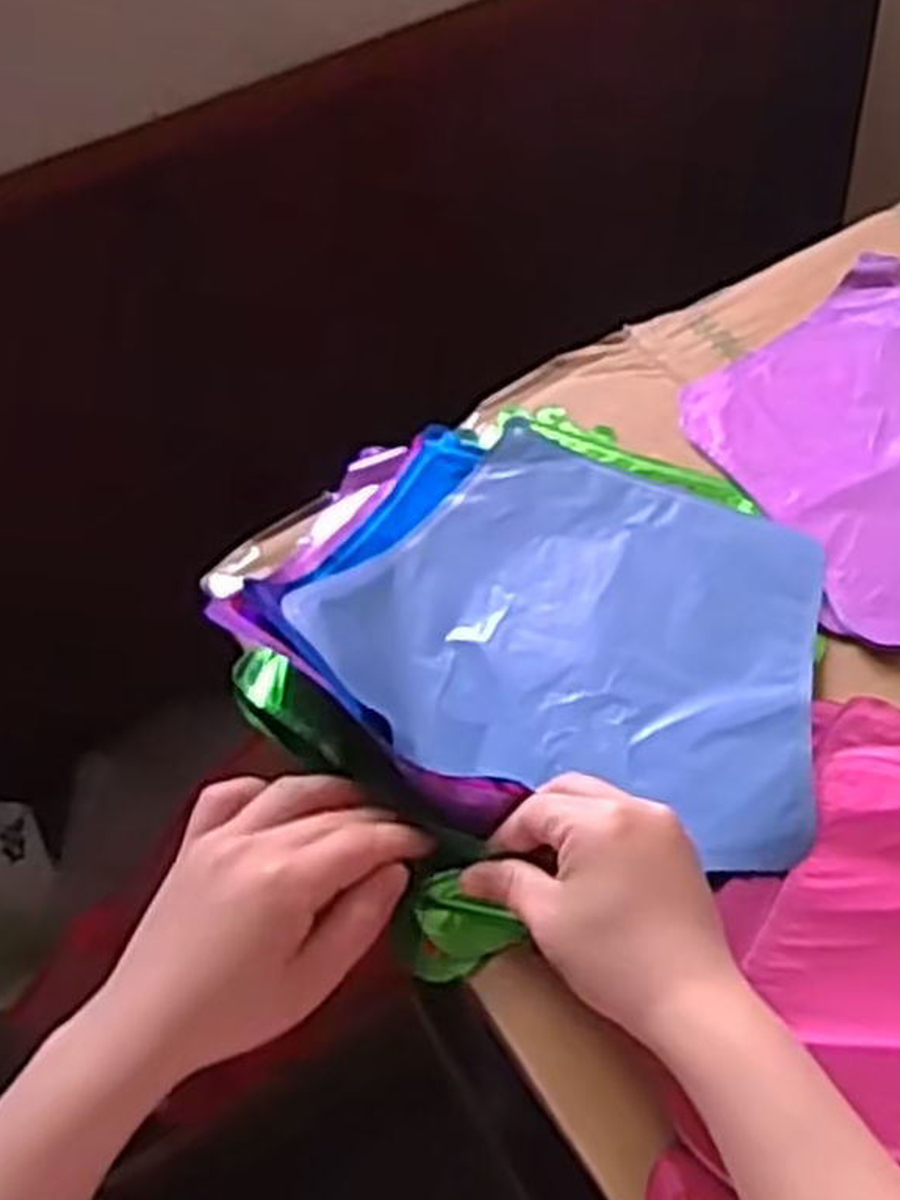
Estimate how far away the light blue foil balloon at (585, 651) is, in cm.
53.5
